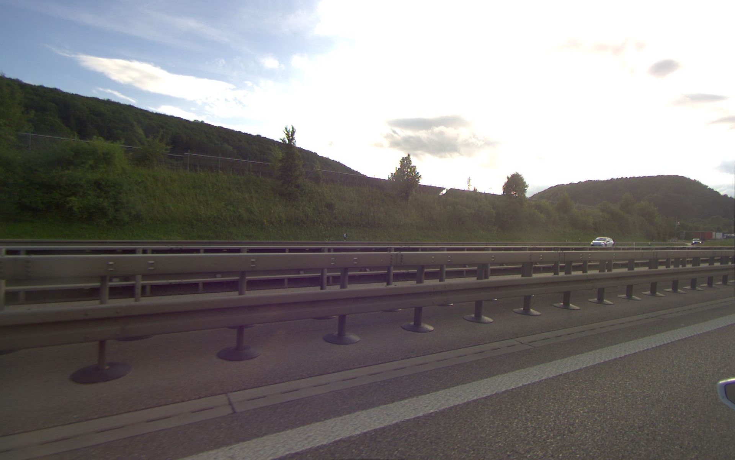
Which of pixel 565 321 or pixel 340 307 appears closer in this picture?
pixel 340 307

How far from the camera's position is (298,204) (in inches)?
1316

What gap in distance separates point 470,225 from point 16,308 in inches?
1748

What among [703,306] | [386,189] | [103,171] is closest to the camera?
[703,306]

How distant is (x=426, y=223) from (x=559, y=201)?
40.5 m

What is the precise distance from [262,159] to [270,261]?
34575 mm

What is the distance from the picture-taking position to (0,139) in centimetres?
2323

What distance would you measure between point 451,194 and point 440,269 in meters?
44.2

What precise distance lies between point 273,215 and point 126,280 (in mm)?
26196

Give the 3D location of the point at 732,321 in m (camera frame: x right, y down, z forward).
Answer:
(6.47, 1.52, 6.73)

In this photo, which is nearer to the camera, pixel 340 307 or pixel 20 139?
pixel 340 307

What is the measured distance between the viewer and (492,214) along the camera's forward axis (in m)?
50.6

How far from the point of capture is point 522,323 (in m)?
6.10

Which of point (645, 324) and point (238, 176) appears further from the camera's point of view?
point (238, 176)

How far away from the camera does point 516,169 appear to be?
57.9 meters

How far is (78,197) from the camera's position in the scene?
22.3 meters

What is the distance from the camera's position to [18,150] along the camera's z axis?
23733 mm

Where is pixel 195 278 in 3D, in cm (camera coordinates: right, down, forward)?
(-253, 64, 546)

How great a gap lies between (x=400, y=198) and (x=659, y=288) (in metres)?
35.0

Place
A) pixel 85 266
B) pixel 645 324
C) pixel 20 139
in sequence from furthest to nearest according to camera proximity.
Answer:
pixel 20 139, pixel 645 324, pixel 85 266

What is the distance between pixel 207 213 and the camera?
27559 mm

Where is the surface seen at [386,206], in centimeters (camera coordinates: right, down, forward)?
(176, -271, 4039)

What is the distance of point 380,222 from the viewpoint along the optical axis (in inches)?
1471
